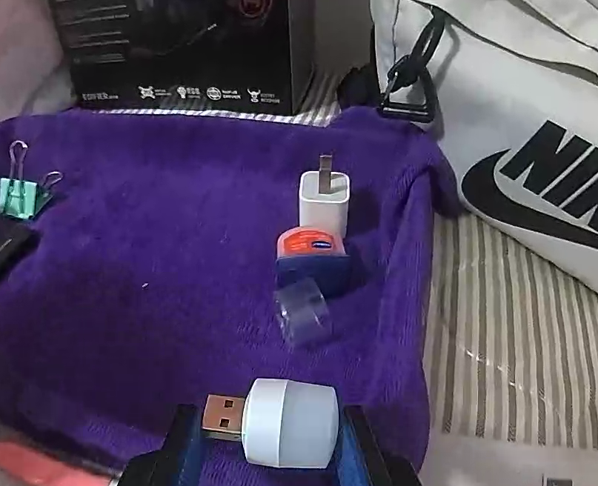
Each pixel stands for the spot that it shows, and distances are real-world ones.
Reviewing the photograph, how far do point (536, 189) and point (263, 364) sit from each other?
163 mm

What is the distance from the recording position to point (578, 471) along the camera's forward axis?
0.149 meters

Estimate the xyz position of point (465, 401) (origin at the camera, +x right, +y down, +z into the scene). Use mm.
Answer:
(76, 69, 185)

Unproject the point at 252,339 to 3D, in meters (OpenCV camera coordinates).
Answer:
(-0.022, 0.045, 0.207)

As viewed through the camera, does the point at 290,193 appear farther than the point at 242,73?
No

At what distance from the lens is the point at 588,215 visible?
0.196 meters

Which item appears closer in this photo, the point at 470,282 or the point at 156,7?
the point at 470,282

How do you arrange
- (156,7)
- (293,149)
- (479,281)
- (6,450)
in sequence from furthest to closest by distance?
1. (156,7)
2. (293,149)
3. (479,281)
4. (6,450)

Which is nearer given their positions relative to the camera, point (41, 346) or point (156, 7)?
point (41, 346)

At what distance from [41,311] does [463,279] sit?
0.760 ft

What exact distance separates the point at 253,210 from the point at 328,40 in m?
0.221

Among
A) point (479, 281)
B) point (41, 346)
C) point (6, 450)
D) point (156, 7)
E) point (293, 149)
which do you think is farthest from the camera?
point (156, 7)

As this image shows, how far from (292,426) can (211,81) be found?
314 mm

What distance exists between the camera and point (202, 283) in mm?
231

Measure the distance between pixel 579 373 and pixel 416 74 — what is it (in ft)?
0.573

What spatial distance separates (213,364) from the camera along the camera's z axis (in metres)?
0.197

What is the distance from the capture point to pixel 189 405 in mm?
109

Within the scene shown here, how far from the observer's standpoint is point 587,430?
0.172 metres

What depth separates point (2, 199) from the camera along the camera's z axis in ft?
0.914

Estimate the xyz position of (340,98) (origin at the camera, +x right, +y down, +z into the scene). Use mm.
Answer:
(36, -125, 377)

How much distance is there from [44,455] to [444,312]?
202mm

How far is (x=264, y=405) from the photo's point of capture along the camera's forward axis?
102 mm

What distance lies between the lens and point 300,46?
34.6 centimetres
